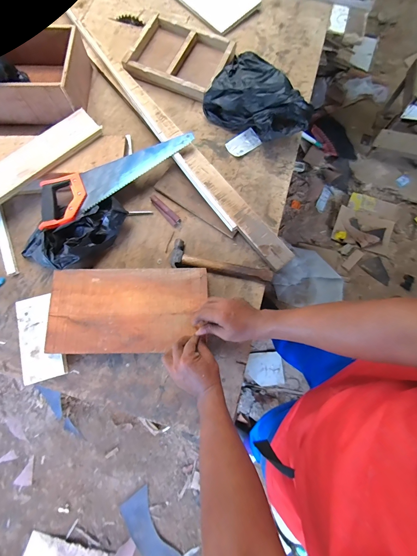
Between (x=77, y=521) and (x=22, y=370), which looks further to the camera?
(x=77, y=521)

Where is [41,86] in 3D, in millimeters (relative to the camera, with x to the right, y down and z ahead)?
(-418, -481, 665)

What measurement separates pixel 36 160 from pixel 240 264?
0.59 meters

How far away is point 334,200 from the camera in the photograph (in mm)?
1575

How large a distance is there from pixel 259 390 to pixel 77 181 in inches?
47.00

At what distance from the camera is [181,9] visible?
88.8 cm

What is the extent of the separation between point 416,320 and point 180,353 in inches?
15.18

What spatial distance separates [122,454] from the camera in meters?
1.27

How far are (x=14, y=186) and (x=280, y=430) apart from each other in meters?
0.84

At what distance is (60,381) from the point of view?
23.45 inches

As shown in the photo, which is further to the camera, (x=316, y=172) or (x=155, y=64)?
(x=316, y=172)

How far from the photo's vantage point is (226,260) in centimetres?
68.1

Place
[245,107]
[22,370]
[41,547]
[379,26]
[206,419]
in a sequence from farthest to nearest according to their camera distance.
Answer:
1. [379,26]
2. [41,547]
3. [245,107]
4. [22,370]
5. [206,419]

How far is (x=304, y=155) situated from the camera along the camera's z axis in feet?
5.47

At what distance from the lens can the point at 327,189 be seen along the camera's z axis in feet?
5.15

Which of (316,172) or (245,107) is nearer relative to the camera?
(245,107)

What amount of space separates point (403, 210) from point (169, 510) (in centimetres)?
196.5

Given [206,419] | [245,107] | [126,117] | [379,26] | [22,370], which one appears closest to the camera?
[206,419]

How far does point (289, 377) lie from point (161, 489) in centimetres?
79.9

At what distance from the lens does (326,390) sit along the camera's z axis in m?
0.49

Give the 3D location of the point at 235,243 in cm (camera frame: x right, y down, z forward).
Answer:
(7.0, -8.9, 68.6)

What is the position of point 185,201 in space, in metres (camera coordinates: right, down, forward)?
(-0.060, -0.203, 0.699)

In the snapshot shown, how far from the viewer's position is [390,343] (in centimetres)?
35.1
